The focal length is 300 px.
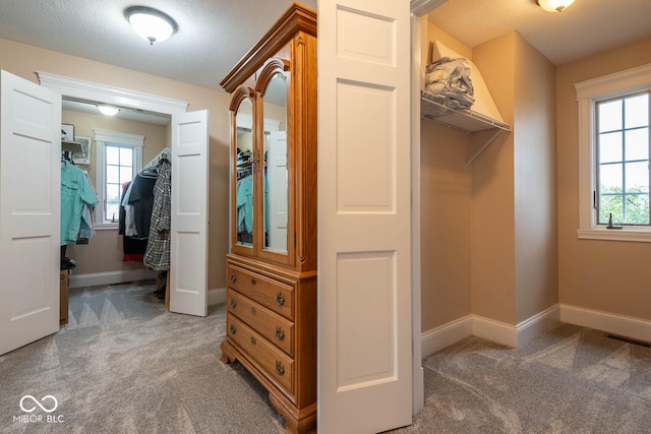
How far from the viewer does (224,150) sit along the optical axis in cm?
369

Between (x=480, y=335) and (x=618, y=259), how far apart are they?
4.69 feet

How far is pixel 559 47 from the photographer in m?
2.67

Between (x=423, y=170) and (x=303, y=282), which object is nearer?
(x=303, y=282)

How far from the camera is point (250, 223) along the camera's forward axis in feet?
6.22

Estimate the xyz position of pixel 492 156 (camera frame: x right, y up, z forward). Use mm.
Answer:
(1377, 502, 2506)

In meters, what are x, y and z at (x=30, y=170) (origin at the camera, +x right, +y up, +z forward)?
(-2.38, 0.38, 2.46)

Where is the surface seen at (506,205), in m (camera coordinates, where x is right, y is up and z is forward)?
(1.43, 0.09, 2.42)

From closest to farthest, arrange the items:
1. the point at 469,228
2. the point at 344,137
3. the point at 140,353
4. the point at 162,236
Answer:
the point at 344,137, the point at 140,353, the point at 469,228, the point at 162,236

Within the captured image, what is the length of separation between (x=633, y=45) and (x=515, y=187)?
1690mm

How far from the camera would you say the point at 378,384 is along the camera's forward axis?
144 centimetres

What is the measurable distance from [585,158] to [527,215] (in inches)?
37.1

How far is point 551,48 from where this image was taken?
268 centimetres

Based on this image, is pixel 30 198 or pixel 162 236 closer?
pixel 30 198

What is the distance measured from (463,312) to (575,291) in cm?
127

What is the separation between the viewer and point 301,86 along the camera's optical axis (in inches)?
57.1

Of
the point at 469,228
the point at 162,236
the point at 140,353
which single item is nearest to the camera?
the point at 140,353

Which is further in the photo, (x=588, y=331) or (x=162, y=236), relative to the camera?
(x=162, y=236)

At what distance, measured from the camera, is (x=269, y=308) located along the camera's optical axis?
163 cm

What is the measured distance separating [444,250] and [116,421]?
2289mm

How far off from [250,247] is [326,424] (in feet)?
3.34

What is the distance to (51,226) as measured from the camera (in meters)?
2.63

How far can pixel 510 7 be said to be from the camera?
214 centimetres
